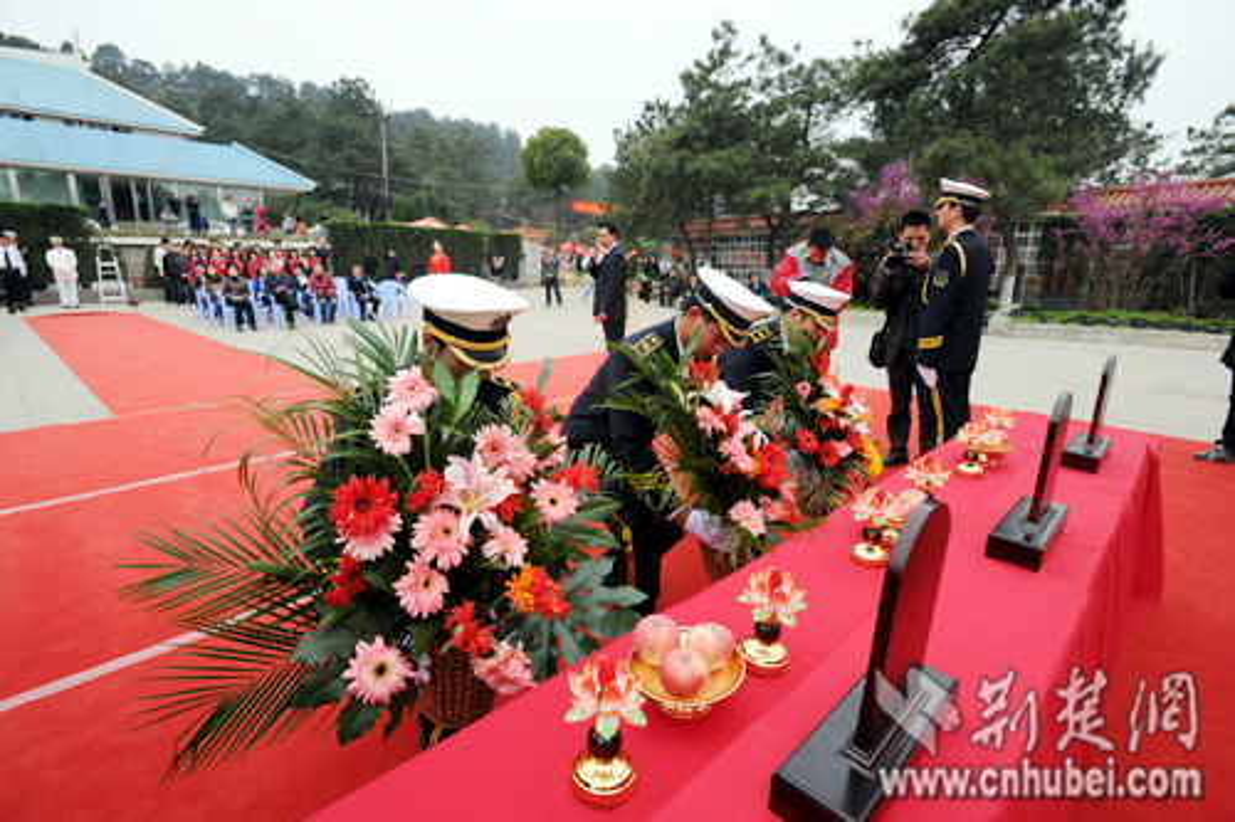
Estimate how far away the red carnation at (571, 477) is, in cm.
143.0
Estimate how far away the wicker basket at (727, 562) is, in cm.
220.9
